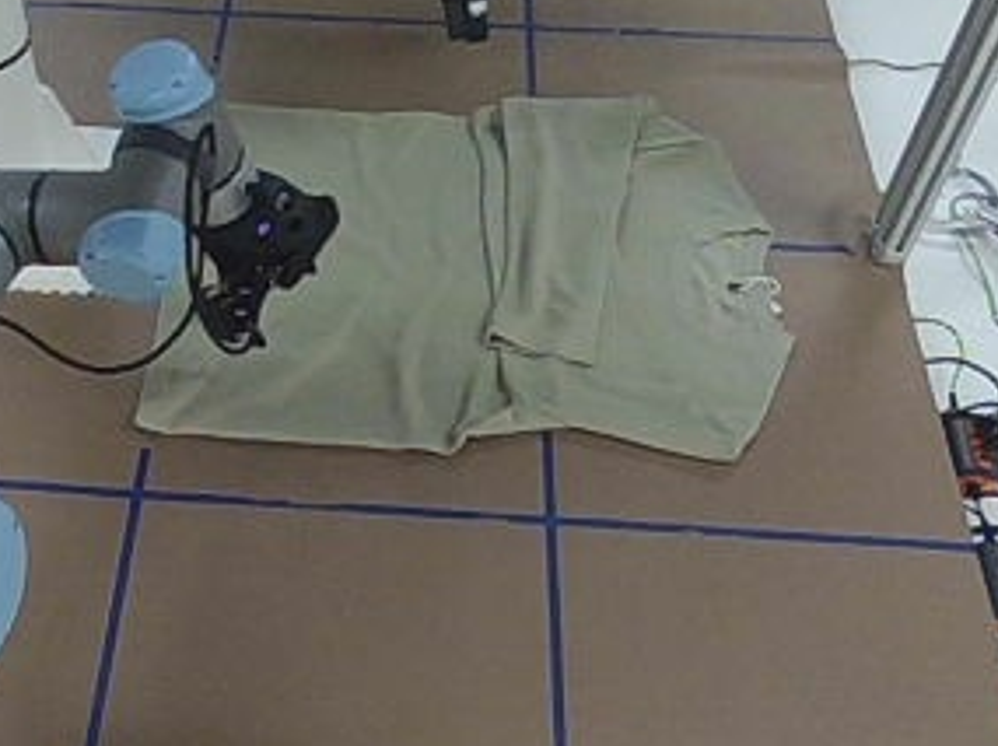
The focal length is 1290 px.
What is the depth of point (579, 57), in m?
1.65
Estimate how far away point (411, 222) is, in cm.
146.8
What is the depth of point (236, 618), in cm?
117.1
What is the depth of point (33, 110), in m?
1.35
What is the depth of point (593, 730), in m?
1.11
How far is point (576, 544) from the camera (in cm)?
122.0
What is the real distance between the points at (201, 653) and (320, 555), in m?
0.15
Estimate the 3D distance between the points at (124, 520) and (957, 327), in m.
1.01
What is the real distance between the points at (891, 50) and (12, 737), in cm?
157.1
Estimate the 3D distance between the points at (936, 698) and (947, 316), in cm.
61.2
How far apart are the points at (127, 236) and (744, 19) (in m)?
1.13
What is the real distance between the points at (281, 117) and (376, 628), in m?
0.73
